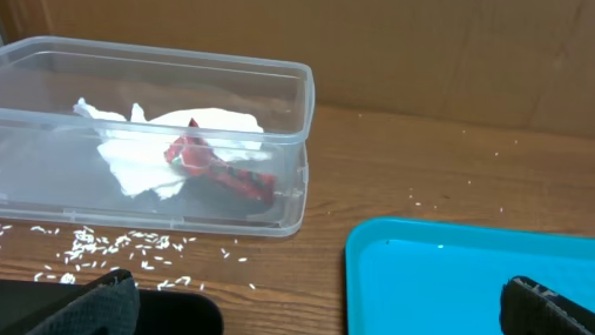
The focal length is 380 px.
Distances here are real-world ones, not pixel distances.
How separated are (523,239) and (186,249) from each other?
312 millimetres

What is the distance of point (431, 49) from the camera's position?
548mm

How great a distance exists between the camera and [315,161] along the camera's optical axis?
467mm

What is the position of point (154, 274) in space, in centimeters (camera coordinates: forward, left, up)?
(30.7, 11.1, -8.3)

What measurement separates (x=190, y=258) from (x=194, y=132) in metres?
0.107

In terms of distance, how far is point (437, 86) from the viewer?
57.8 cm

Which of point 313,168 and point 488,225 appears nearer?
point 488,225

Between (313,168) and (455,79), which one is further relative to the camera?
(455,79)

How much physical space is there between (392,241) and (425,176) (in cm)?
13.8

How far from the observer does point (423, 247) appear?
352 millimetres

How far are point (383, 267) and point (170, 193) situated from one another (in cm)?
19.4

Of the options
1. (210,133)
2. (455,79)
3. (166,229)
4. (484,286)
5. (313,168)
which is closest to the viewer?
(210,133)

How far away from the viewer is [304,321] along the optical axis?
11.03 inches

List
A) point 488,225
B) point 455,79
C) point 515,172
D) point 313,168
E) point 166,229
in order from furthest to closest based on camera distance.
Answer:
point 455,79
point 515,172
point 313,168
point 488,225
point 166,229

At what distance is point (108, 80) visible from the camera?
0.458 m

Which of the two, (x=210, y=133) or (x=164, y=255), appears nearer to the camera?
(x=210, y=133)

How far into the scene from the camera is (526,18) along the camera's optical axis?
20.08 inches

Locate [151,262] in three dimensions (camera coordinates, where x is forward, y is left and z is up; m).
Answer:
(0.317, 0.117, -0.077)

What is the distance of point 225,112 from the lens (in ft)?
1.462

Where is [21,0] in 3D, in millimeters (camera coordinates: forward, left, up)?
(591, 415, 252)

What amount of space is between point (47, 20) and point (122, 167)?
435mm

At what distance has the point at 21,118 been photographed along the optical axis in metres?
0.286

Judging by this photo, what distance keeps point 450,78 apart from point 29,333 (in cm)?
59.7
